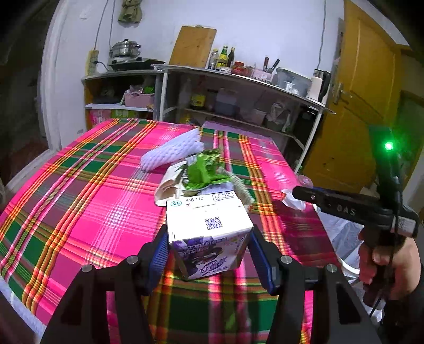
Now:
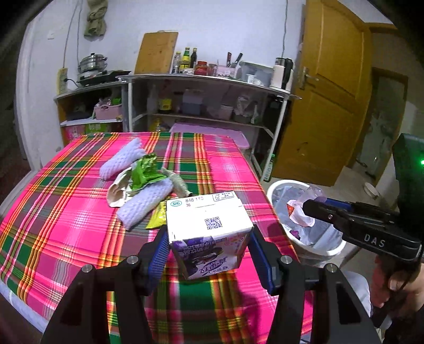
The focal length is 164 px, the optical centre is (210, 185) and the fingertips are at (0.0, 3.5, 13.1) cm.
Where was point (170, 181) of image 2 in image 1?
[231, 184]
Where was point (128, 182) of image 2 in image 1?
[180, 179]
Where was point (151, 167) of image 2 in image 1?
[212, 166]
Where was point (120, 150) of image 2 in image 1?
[171, 140]
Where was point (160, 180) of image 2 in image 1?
[224, 182]
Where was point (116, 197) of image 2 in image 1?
[164, 194]
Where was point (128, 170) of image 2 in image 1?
[182, 164]
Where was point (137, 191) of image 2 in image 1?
[197, 191]
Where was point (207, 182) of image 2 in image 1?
[263, 190]
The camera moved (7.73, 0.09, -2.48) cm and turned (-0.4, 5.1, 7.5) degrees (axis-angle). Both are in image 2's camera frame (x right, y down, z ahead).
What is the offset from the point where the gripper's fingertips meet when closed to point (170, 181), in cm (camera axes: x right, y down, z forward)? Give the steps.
In image 1: (231, 184)
Lens distortion: small
With the camera's turn undone = (231, 184) rotated by (0.4, -5.1, -7.5) degrees = (216, 181)
Parallax in x = 216 - 170 = 46 px
Pixels from centre = 216 - 210 = 6 px
Depth = (focal length * move right - pixels from centre * move ahead) / parallax = (164 * 7.73 - 6 * (-2.48)) / 46 = (1267.72 - (-14.88)) / 46 = 1282.6 / 46 = 27.9 cm
Right of the camera = (x - centre x) * depth / focal length = (170 - 210) * 27.9 / 164 = -6.8 cm
Down from the camera = (y - centre y) * depth / focal length = (181 - 185) * 27.9 / 164 = -0.7 cm
Offset = (right, down, depth) - fingertips = (-6.8, -0.7, 27.9) - (0.0, 3.5, 13.1) = (-6.8, -4.2, 14.8) cm
Is that point where the fingertips would close? no
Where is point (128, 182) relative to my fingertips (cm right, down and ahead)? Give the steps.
In image 1: (180, 179)
Lens distortion: too large to triangulate
Estimated depth ≈ 25.1 cm
Right of the camera ≈ -13.8 cm
Down from the camera ≈ -0.4 cm
Offset = (right, down, depth) - fingertips = (-13.8, -0.4, 25.1) - (0.0, 3.5, 13.1) = (-13.8, -3.9, 12.0) cm
Is that point where the fingertips would close? no
